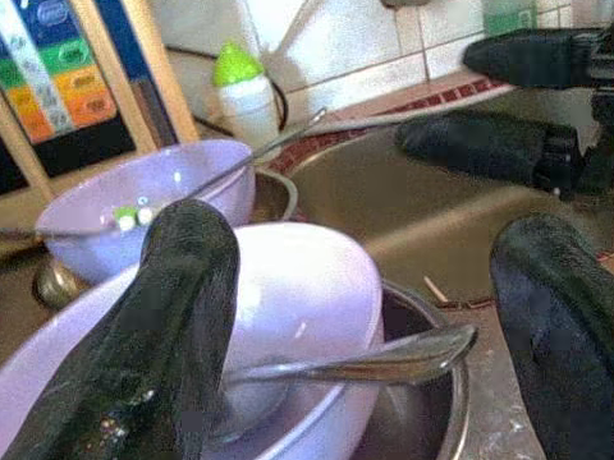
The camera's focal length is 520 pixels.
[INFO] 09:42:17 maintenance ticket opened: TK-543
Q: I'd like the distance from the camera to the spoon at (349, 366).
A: 13.7 cm
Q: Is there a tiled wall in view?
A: Yes, there is a tiled wall in the background.
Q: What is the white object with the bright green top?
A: It looks like a bottle with a green cap.
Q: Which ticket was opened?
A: TK-543
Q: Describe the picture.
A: Black gripper fingers are in front of pale bowls with metal utensils beside a sink, with a tiled wall behind.
